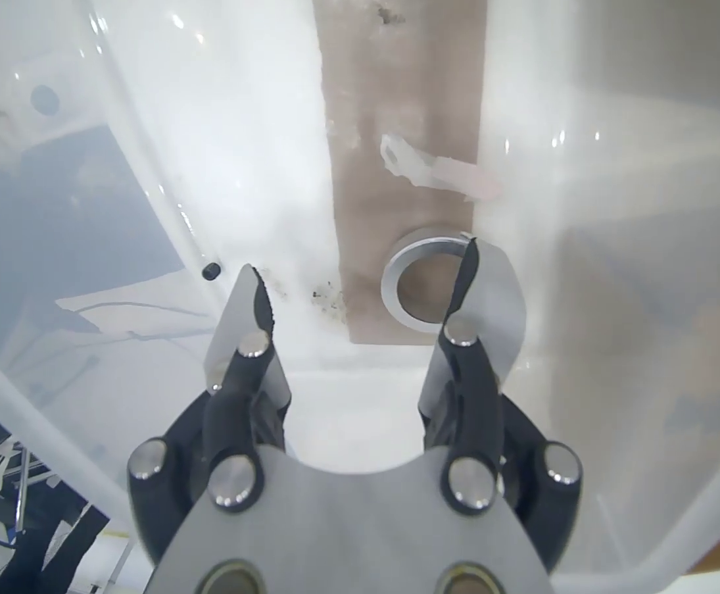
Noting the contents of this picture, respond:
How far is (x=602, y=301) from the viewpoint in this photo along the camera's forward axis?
0.477 ft

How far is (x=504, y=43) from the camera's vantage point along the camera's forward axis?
95 millimetres

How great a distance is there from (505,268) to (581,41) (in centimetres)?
7.8

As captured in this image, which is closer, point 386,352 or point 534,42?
point 534,42

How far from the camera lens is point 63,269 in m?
0.182

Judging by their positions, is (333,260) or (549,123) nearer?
(549,123)

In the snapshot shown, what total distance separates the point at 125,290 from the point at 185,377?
0.077 meters

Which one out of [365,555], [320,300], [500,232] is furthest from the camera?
[320,300]

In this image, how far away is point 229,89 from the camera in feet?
0.373

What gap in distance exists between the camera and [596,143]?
0.355ft

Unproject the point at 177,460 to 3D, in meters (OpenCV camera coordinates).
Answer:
(-0.040, 0.036, 0.070)

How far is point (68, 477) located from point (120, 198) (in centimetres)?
12.1

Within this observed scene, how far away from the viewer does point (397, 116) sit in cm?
11.2

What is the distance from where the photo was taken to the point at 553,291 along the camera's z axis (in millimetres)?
147

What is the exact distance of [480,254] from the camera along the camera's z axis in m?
0.106

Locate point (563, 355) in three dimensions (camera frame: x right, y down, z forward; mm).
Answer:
(106, 31, 164)

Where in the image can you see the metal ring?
(392,277)

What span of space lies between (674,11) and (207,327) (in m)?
0.249
